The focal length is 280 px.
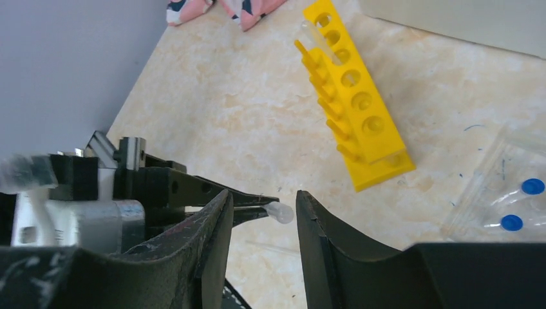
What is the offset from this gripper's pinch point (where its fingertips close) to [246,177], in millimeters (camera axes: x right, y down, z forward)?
(-40, 15, 313)

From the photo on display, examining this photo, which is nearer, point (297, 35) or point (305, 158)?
point (305, 158)

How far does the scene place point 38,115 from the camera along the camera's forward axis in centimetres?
62.7

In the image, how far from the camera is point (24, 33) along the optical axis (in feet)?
1.79

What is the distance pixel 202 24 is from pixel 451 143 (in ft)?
1.80

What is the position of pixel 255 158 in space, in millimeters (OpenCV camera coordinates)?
(-29, 3, 462)

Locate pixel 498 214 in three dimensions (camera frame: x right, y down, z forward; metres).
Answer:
(0.238, 0.062, 0.291)

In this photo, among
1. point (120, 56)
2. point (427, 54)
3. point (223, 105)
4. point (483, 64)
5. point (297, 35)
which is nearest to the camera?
point (483, 64)

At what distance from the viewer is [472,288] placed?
1.21 inches

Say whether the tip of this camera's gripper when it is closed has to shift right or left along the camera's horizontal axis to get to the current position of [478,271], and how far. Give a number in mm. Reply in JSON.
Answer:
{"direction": "right", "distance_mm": 28}

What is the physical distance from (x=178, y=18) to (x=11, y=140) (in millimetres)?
461

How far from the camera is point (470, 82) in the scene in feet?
1.09

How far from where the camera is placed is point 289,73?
0.47 m

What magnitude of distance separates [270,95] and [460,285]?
1.517 feet

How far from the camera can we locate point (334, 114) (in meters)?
0.38

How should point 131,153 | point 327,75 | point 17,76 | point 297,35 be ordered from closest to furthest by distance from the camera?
point 131,153
point 327,75
point 297,35
point 17,76

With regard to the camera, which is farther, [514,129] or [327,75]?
[327,75]

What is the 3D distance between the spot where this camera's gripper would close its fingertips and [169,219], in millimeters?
57

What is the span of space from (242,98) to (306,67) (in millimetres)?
132

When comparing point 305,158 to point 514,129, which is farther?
point 305,158

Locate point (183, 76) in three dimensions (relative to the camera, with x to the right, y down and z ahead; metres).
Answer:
(-0.198, -0.176, 0.610)

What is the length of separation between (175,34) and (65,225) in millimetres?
676

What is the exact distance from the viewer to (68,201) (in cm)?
9.2

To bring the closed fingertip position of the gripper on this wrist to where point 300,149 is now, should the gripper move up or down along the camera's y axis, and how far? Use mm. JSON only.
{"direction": "up", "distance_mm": 32}

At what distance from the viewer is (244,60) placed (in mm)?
528

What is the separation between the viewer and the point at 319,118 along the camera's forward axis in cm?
42.1

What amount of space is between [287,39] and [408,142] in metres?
0.27
